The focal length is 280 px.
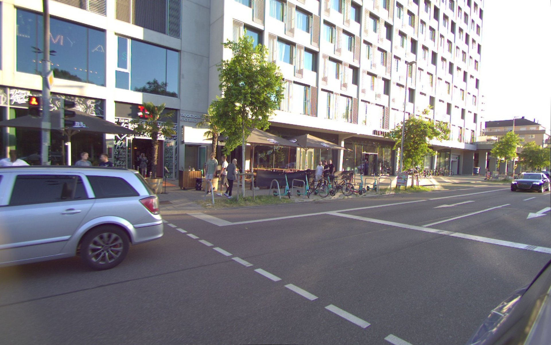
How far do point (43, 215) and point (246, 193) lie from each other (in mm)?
10606

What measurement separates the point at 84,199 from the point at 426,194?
17.5 metres

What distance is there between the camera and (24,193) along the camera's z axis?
3.95 m

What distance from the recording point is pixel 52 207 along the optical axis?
383cm

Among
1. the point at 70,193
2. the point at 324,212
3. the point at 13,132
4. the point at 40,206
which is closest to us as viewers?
the point at 40,206

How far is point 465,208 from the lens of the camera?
446 inches

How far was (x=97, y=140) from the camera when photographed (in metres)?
20.6

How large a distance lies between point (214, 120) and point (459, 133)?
4412 centimetres

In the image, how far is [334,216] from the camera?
351 inches

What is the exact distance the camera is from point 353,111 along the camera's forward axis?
26824mm

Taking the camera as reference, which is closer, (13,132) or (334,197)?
(334,197)

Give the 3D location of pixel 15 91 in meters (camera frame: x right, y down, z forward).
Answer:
(-12.43, -3.60, 13.79)

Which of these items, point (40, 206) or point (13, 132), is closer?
point (40, 206)

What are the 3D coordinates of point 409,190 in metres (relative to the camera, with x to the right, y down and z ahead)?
(9.25, 1.34, 19.10)

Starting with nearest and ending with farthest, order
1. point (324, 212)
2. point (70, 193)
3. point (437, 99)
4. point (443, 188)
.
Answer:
point (70, 193)
point (324, 212)
point (443, 188)
point (437, 99)

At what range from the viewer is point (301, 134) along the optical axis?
25.8m

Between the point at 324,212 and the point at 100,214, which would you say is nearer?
the point at 100,214

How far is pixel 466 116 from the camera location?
45.1m

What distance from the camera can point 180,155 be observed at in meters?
18.7

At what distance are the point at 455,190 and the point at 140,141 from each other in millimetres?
22770

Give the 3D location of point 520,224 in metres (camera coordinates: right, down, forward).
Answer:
(6.87, 1.48, 7.89)

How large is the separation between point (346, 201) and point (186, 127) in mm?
11520

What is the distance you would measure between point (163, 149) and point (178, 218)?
1411 cm
